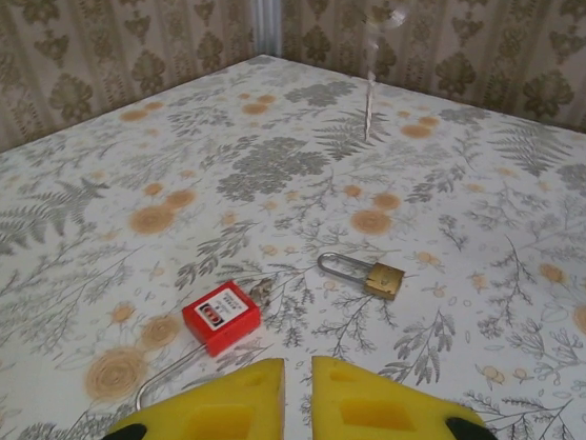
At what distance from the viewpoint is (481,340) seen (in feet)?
0.98

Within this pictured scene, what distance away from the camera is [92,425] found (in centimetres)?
25.0

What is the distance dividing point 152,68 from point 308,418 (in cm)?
63.7

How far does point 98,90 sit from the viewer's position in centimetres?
63.7

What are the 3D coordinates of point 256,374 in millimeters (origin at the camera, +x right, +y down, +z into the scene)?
(-7, 31, 82)

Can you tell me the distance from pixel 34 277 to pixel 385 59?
65.0cm

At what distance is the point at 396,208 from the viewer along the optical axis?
426 millimetres

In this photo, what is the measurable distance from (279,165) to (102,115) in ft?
1.01

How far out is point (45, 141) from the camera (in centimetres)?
54.8

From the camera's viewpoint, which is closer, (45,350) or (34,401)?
(34,401)

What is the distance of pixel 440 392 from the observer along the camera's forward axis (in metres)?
0.27

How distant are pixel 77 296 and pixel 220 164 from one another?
227 millimetres

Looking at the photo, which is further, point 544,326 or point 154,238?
point 154,238

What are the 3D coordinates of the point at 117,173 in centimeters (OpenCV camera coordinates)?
(-20.9, -5.6, 48.4)

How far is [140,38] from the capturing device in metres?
0.66

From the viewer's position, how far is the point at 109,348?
294 mm

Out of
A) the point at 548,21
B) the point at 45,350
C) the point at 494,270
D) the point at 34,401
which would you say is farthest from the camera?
the point at 548,21

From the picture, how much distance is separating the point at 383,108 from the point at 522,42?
8.51 inches

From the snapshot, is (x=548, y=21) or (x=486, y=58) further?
(x=486, y=58)

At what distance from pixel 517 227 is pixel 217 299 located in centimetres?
29.8

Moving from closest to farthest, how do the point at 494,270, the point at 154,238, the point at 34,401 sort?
1. the point at 34,401
2. the point at 494,270
3. the point at 154,238

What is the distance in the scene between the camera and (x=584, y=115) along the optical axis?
1.945 ft

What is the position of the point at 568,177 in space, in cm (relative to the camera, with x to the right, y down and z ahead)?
(31.7, -4.9, 47.2)
